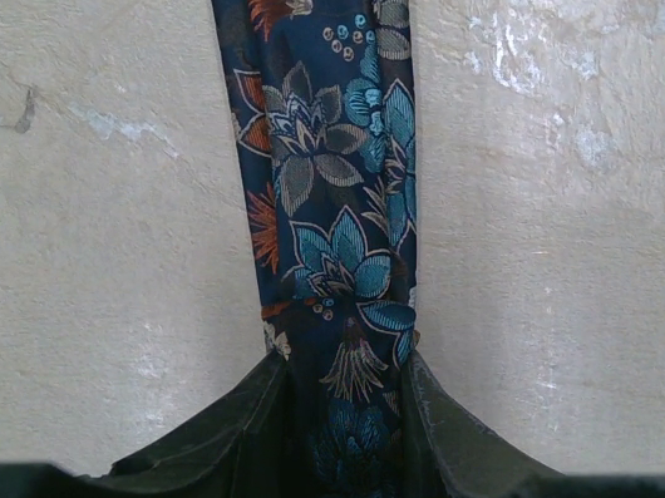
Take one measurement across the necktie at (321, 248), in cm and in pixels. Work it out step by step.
True size: about 4.3 cm
Endpoints: (254, 253), (414, 242)
Apparent size = sqrt((414 - 254)^2 + (253 - 242)^2) = 160 px
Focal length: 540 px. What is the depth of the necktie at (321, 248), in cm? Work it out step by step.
Depth = focal length * true size / apparent size = 540 * 4.3 / 160 = 14.5 cm
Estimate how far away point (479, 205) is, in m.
0.150
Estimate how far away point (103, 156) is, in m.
0.143
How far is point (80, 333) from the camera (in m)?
0.151
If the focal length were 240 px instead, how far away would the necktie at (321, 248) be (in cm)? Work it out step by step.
Depth = focal length * true size / apparent size = 240 * 4.3 / 160 = 6.5 cm
